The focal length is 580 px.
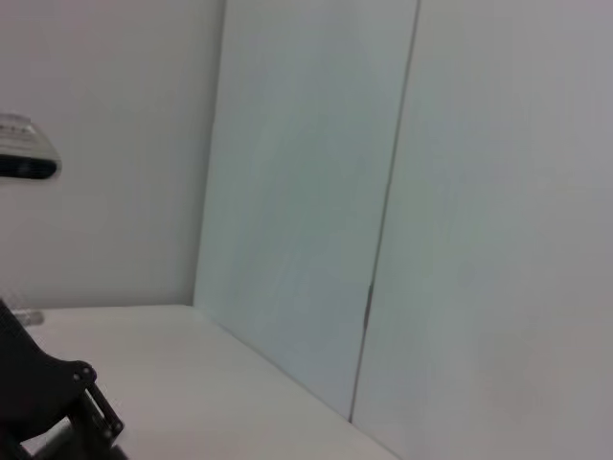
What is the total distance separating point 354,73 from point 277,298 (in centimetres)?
30.7

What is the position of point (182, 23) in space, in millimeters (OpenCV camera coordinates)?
(-186, -297, 835)

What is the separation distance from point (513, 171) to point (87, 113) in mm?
568

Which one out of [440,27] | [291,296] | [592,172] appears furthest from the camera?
[291,296]

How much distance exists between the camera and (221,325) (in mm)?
878

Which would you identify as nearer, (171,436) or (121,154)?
(171,436)

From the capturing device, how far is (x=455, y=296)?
549 mm

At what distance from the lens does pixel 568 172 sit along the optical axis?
463 mm

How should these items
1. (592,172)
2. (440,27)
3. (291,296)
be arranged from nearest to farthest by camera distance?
(592,172)
(440,27)
(291,296)

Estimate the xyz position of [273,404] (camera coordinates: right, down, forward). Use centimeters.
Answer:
(-4.5, 19.8, 66.6)

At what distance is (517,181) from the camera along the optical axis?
1.636 feet

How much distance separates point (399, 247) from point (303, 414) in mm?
221

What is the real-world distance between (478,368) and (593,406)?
105mm

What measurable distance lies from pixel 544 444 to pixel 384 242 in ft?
0.806

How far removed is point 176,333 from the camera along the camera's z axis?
2.677ft

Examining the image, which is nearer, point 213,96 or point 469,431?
point 469,431

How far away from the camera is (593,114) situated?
1.470 ft

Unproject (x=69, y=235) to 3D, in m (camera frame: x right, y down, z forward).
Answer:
(-0.341, 0.005, 0.819)

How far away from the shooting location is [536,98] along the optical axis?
487 mm

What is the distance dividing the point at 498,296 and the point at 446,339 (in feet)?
0.239

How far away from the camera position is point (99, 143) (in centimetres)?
80.9

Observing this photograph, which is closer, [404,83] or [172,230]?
[404,83]

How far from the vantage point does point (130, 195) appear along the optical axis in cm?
85.5
